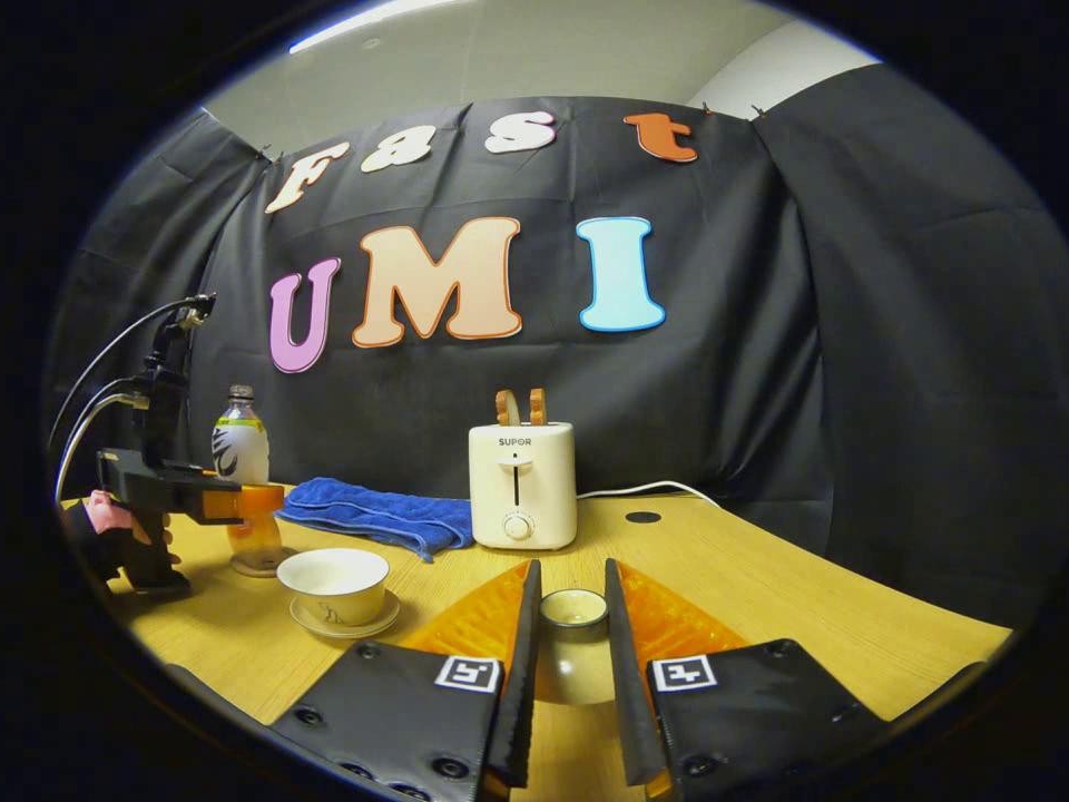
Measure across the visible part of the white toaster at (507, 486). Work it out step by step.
Actual size ≈ 13.4 cm
Endpoints: (470, 488), (575, 484)
Apparent size = √((575 − 470)² + (488 − 484)²) = 105 px
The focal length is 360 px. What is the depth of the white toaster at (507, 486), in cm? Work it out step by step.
Distance = focal length × actual size / apparent size = 360 × 13.4 / 105 = 45.9 cm
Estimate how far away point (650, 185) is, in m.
0.77
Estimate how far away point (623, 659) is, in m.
0.07
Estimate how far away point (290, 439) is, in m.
0.76
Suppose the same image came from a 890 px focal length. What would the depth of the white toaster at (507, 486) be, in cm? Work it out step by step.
Distance = focal length × actual size / apparent size = 890 × 13.4 / 105 = 113.6 cm
